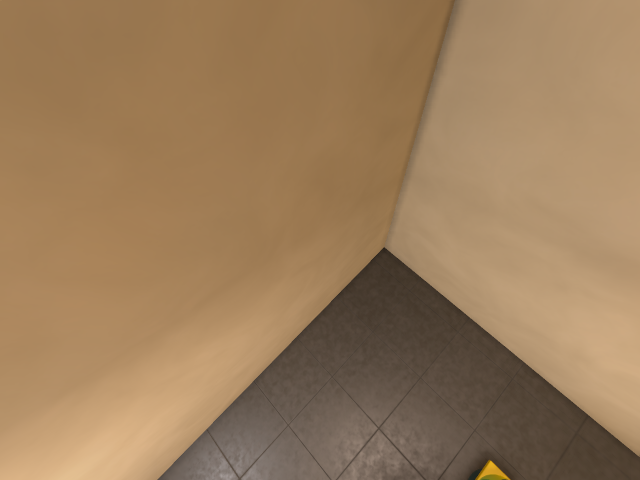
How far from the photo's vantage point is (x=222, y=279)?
0.88 m

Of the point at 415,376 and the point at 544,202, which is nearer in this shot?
the point at 544,202

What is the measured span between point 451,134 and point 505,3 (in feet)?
1.48

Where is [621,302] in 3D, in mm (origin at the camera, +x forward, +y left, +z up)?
(1101, -1145, -237)

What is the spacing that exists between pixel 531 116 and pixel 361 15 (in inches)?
24.54

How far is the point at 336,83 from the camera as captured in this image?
672mm

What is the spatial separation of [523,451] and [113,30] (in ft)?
8.94

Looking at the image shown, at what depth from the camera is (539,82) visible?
793 mm

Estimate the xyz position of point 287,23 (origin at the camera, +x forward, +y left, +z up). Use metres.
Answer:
(0.484, 0.054, 0.361)

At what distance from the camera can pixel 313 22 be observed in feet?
1.70

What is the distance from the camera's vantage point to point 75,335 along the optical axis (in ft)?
1.95

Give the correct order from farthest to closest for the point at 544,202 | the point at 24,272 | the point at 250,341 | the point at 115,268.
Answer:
the point at 250,341 > the point at 544,202 > the point at 115,268 > the point at 24,272

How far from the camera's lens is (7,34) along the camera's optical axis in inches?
10.99

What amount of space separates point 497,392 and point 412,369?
0.58 m

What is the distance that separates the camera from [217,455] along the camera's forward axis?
2.04 m

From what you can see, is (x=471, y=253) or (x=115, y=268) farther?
(x=471, y=253)

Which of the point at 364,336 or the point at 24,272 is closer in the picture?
the point at 24,272

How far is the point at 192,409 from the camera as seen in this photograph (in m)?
1.53

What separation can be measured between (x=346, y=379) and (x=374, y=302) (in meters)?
0.61

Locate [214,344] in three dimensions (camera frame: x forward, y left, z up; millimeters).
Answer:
(1167, 425, -421)

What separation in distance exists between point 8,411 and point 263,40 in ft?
2.90

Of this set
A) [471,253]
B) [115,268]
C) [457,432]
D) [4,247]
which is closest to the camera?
[4,247]

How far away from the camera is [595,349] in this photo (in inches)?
55.25
